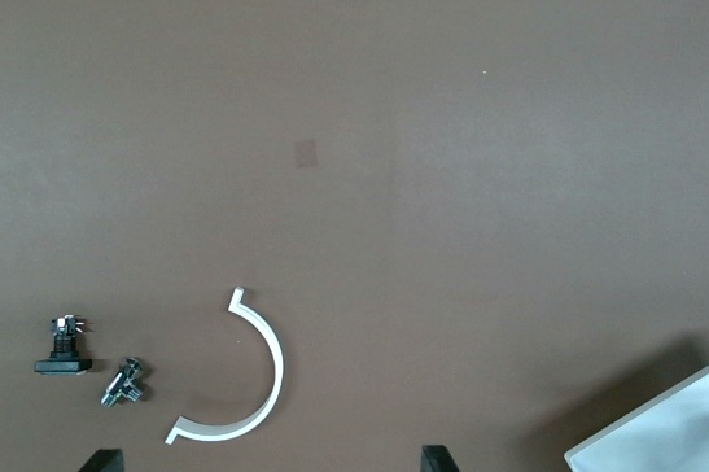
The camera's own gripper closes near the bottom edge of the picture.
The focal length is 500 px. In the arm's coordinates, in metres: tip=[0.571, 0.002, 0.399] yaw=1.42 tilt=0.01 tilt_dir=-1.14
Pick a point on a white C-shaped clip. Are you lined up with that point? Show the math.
White C-shaped clip: pixel (187, 428)
Going straight down, the gripper lands at: (302, 290)
Gap right in the picture: about -0.133 m
Gap up in the picture: about -0.155 m
Picture right, in the arm's axes = (cos(yaw), sin(yaw)) = (cos(1.42), sin(1.42)) = (0.150, 0.989)
Picture up, in the arm's axes = (-sin(yaw), cos(yaw)) = (-0.989, 0.150)
Move = gap right * picture right + gap up * picture up = -0.133 * (0.150, 0.989) + (-0.155) * (-0.989, 0.150) = (0.133, -0.155) m
Target = tip + move = (0.571, 0.002) + (0.133, -0.155) = (0.704, -0.153) m
Distance to move = sqrt(0.133^2 + (-0.155)^2) = 0.204 m
Lined up (within 0.02 m)? 0.204 >= 0.02, so no
